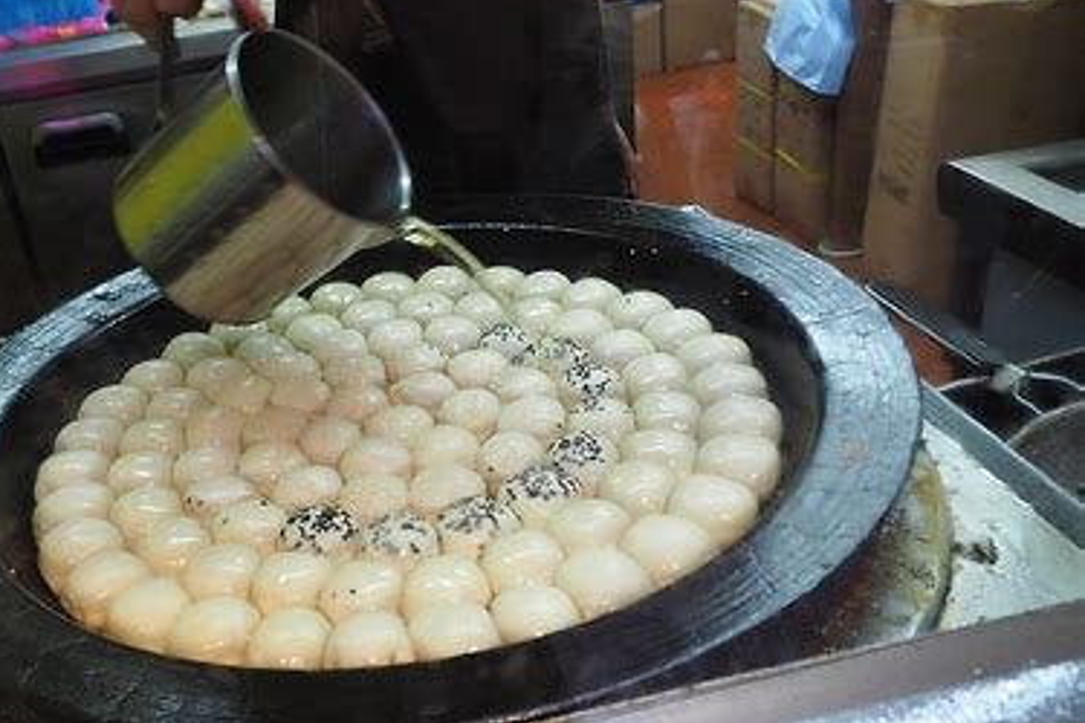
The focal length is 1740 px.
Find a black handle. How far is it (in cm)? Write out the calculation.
Pixel: (941, 328)
Endpoints: (866, 284), (1005, 365)
Apparent size = √((1005 - 866)² + (365 - 284)²) = 161 px
Real size ≈ 10.5 cm
Depth = focal length · real size / apparent size = 1740 · 10.5 / 161 = 113.5 cm
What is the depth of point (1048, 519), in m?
1.021
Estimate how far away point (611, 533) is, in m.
1.043
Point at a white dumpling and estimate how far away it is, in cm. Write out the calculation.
Pixel: (603, 579)
Endpoints: (556, 576), (655, 588)
Apparent size = √((655 - 556)² + (588 - 576)²) = 100 px
Real size ≈ 5.7 cm
Depth = focal length · real size / apparent size = 1740 · 5.7 / 100 = 99.2 cm
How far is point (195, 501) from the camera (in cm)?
112.1
